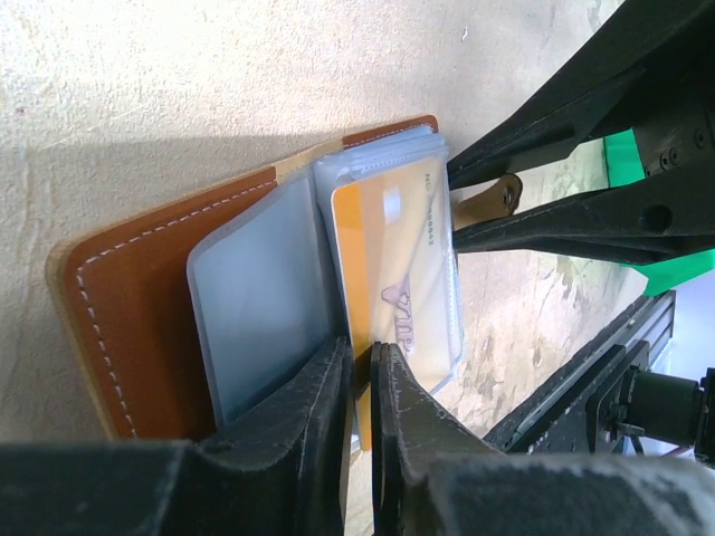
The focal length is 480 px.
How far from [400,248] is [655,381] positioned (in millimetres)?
408

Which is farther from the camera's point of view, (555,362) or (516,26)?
(555,362)

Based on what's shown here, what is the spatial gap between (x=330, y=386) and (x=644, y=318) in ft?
1.869

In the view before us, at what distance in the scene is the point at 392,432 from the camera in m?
0.077

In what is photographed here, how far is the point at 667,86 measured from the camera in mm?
142

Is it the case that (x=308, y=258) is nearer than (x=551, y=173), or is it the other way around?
(x=308, y=258)

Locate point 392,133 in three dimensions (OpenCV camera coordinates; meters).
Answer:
(0.013, -0.048, 0.173)

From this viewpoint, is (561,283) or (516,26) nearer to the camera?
(516,26)

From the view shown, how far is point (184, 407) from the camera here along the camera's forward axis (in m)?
0.111

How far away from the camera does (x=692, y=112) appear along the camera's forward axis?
5.54 inches

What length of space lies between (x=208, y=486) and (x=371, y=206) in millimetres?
106

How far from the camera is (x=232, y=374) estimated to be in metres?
0.111

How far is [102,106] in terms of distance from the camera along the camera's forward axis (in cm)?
10.7

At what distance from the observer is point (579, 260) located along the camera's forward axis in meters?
0.355

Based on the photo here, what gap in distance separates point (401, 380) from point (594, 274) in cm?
34.1

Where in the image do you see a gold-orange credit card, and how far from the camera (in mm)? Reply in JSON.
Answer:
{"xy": [399, 257], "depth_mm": 152}

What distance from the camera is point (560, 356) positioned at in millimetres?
344

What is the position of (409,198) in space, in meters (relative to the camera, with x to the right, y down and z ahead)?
(0.017, -0.022, 0.152)
